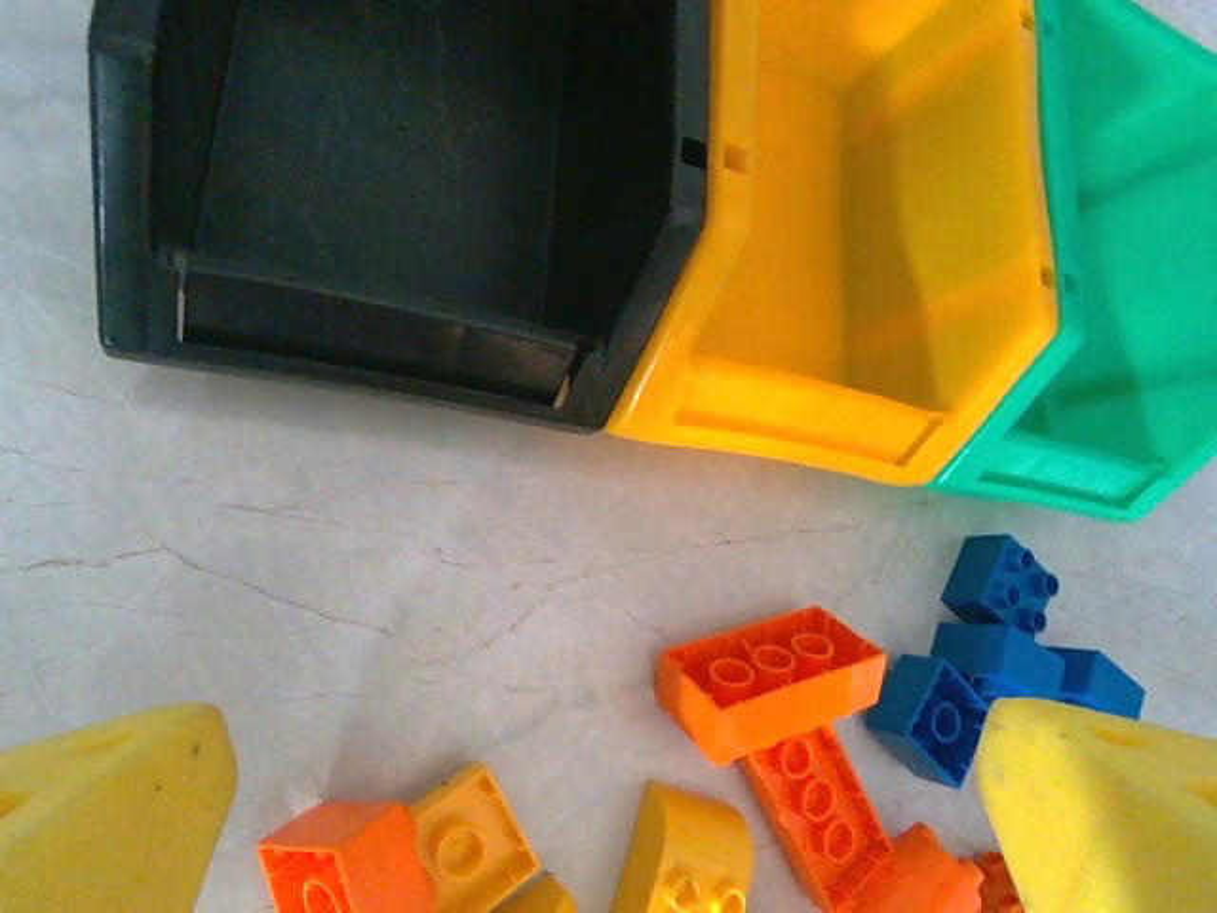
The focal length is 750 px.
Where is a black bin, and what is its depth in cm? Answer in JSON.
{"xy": [428, 198], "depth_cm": 22.2}
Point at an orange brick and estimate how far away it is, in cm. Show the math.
Position in the image: (763, 683)
Endpoints: (749, 624), (793, 736)
Size in pixels = √((793 - 749)² + (736 - 624)²) = 120 px
Actual size ≈ 3.8 cm
Distance = focal length · actual size / size in pixels = 750 · 3.8 / 120 = 23.8 cm
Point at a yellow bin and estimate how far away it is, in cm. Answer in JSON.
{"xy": [864, 303], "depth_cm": 27.5}
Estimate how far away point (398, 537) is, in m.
0.207
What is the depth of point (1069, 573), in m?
0.327
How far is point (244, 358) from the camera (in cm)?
16.8
